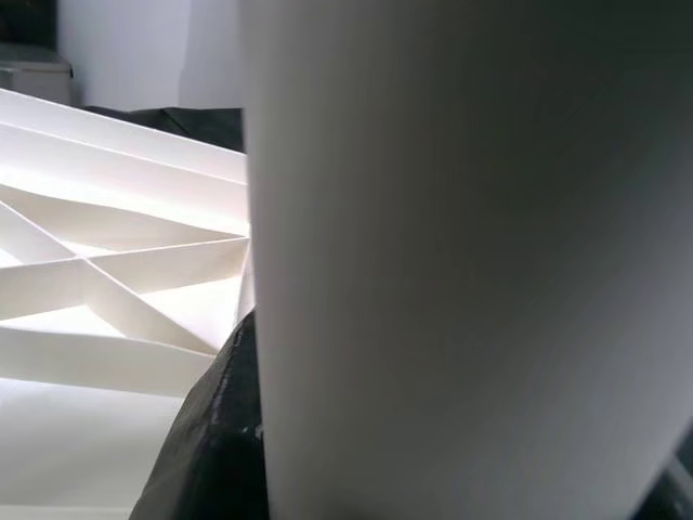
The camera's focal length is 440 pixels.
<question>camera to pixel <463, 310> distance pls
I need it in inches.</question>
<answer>2.2</answer>
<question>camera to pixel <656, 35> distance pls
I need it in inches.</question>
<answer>1.7</answer>
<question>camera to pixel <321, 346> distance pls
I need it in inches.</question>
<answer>2.5</answer>
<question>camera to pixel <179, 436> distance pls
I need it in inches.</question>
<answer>2.6</answer>
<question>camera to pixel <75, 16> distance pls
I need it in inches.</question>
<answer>32.3</answer>
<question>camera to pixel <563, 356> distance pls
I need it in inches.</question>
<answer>2.2</answer>
